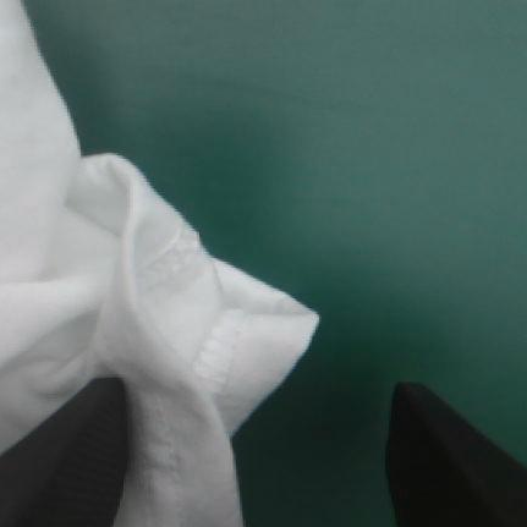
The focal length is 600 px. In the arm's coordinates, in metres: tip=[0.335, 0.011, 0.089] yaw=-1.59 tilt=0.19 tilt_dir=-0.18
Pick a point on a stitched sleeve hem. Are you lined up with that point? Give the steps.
Stitched sleeve hem: at (210, 349)
Spot straight below the gripper: (256, 399)
Error right in the picture ≈ -0.009 m
Error up in the picture ≈ 0.016 m
Picture right, in the arm's axes = (cos(yaw), sin(yaw)) = (cos(-1.59), sin(-1.59)) = (-0.019, -1.000)
Picture up, in the arm's axes = (-sin(yaw), cos(yaw)) = (1.000, -0.019)
Move = error right × picture right + error up × picture up = -0.009 × (-0.019, -1.000) + 0.016 × (1.000, -0.019) = (0.016, 0.009) m
New position = tip + move = (0.335, 0.011) + (0.016, 0.009) = (0.351, 0.020) m
Distance to move = √(0.016² + 0.009²) = 0.018 m
Lined up (within 0.02 m)? 0.018 < 0.02, so yes
